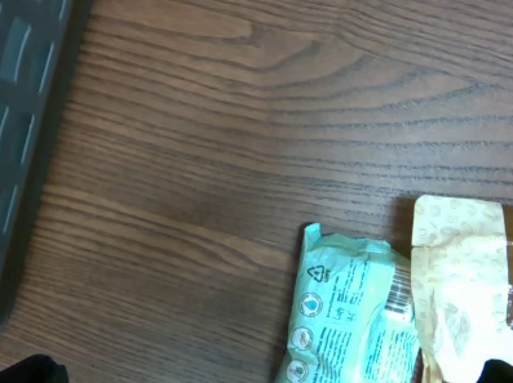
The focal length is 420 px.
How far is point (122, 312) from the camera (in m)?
0.260
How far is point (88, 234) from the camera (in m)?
0.258
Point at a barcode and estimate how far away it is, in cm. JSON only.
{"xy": [397, 303], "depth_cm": 22.7}
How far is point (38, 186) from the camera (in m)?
0.246
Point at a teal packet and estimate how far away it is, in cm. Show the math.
Pixel: (345, 374)
Endpoints: (288, 335), (413, 359)
Size in the image = sqrt((413 - 288)^2 + (359 - 335)^2) = 127 px
Real size: about 7.0 cm
Distance from the camera = focal length * real size / size in the image = 420 * 7.0 / 127 = 23.1 cm
